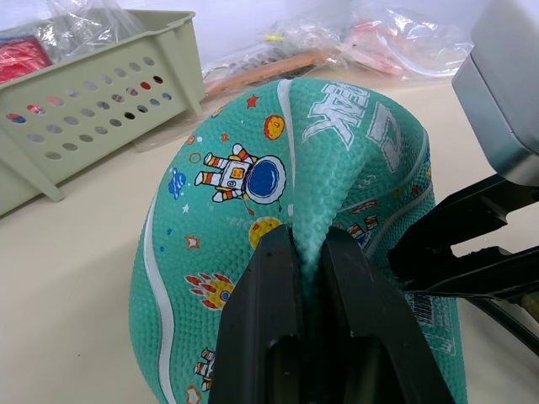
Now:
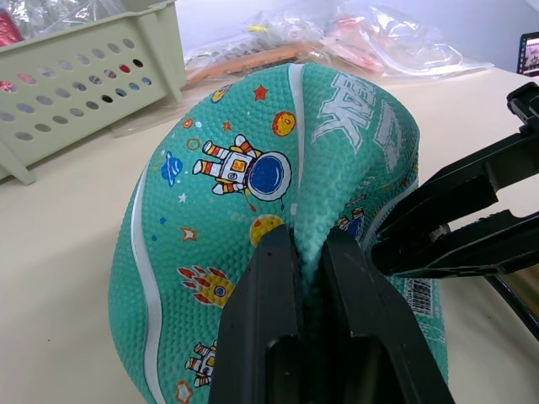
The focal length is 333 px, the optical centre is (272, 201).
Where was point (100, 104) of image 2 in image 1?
[123, 121]
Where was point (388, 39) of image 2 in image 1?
[407, 42]
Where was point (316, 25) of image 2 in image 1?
[332, 32]
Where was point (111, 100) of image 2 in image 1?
[133, 117]
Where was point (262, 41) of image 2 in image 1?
[278, 50]
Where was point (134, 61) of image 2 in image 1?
[154, 77]
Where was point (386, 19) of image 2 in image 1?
[403, 21]
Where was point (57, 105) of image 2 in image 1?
[83, 124]
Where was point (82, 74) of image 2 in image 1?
[106, 93]
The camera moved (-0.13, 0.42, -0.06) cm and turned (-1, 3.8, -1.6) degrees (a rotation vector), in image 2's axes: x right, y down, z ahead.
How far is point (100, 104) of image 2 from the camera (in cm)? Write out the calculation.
Same point in image 1: (123, 121)
Lens distortion: small
With the camera's turn undone = (123, 121) rotated by (1, -3.8, 1.6) degrees = (97, 107)
Shift in x = 97 - 100 = -3 px, too small to triangulate
Depth ≈ 35.0 cm
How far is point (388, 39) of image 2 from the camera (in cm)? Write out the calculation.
Same point in image 1: (407, 42)
Lens distortion: small
With the camera's turn undone = (407, 42) rotated by (1, -3.8, 1.6) degrees = (387, 42)
Shift in y = 42 - 39 = 3 px, too small to triangulate
Depth ≈ 56.7 cm
